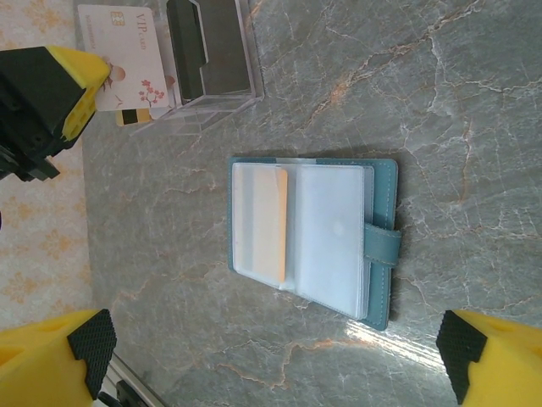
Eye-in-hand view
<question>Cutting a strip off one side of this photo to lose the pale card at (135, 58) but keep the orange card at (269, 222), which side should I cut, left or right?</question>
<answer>Left</answer>
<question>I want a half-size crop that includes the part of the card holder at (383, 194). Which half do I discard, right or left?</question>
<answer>Left</answer>
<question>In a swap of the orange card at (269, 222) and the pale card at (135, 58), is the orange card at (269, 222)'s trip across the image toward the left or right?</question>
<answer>Left</answer>
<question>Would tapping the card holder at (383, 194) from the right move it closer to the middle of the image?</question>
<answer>Yes</answer>
